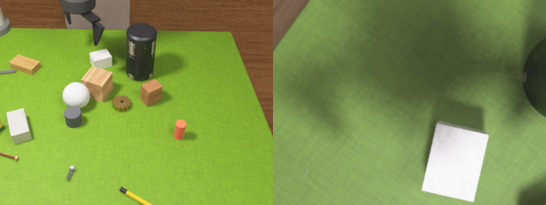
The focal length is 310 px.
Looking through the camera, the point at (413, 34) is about 9.2 inches away.
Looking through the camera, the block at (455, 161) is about 7.8 inches away.
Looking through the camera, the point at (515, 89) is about 8.7 inches away.
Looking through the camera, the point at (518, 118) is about 8.7 inches away.
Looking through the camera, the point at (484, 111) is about 8.9 inches away.
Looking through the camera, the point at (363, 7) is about 9.4 inches away.
